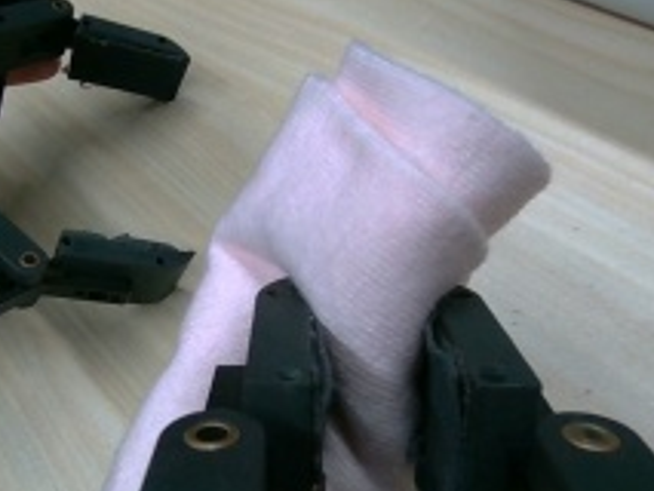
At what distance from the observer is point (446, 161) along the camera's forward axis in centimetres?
8.4

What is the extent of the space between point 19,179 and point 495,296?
0.191 metres

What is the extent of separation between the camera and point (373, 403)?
0.291ft

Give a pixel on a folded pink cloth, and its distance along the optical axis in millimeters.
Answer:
[379,216], 84 millimeters

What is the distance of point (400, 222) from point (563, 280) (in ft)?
0.375

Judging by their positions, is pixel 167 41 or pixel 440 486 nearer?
pixel 440 486

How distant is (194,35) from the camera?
27.8 centimetres

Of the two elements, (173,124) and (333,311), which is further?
(173,124)

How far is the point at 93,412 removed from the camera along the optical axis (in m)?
0.202

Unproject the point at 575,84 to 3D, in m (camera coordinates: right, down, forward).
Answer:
(0.077, -0.050, 0.214)

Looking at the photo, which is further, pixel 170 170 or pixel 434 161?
pixel 170 170

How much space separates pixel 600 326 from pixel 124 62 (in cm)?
18.3

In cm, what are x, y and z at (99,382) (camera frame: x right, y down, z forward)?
(-7.2, 4.3, 20.7)

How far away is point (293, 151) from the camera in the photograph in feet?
0.304

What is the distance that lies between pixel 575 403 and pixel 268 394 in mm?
119

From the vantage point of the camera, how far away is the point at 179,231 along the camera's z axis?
0.751 feet

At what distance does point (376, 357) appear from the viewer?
8.8cm

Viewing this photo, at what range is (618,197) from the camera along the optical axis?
0.191 metres
